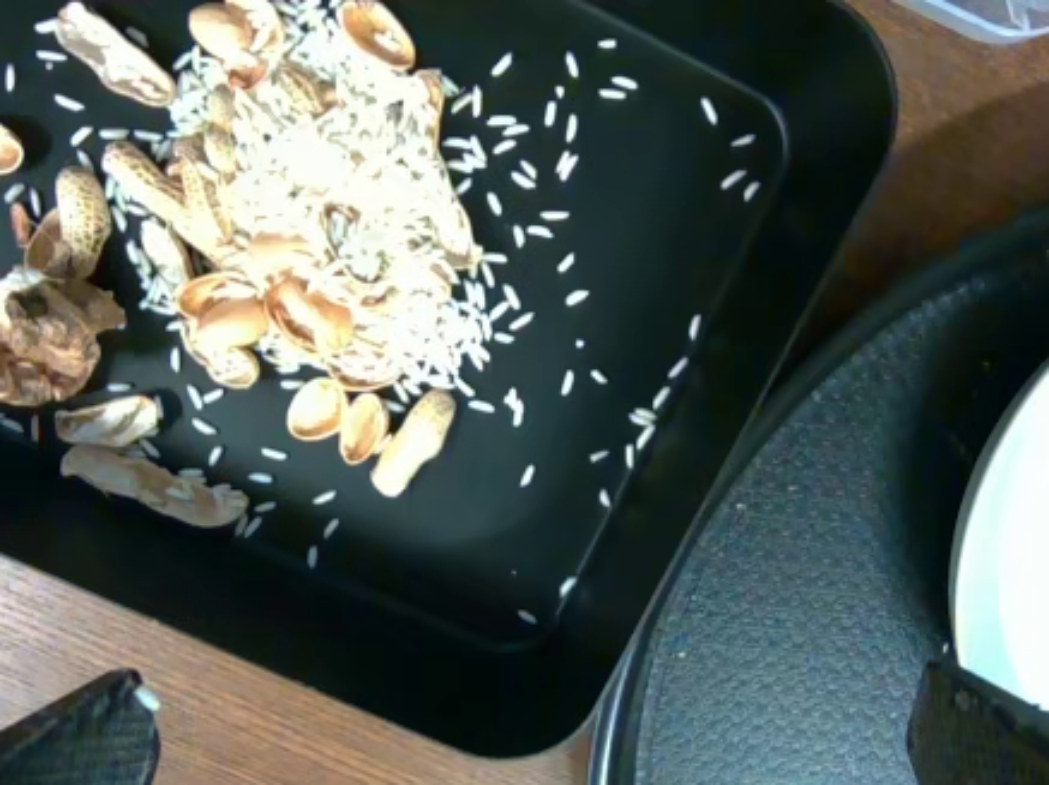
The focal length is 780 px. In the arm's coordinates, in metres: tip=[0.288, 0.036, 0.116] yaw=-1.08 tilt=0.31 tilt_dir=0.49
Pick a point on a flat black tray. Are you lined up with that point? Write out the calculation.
Flat black tray: at (682, 289)
Going straight down, the gripper lands at: (535, 489)
Error right in the image ≈ 0.039 m
Error up in the image ≈ 0.055 m
Image right, in the arm's axes = (cos(yaw), sin(yaw)) = (cos(-1.08), sin(-1.08)) = (0.471, -0.882)
Image up, in the arm's axes = (-sin(yaw), cos(yaw)) = (0.882, 0.471)
Move = error right × image right + error up × image up = 0.039 × (0.471, -0.882) + 0.055 × (0.882, 0.471) = (0.067, -0.008) m
Target = tip + move = (0.288, 0.036) + (0.067, -0.008) = (0.355, 0.028) m
Length of the move = √(0.067² + (-0.008)²) = 0.067 m
Lined up (within 0.02 m)? 0.067 ≥ 0.02, so no
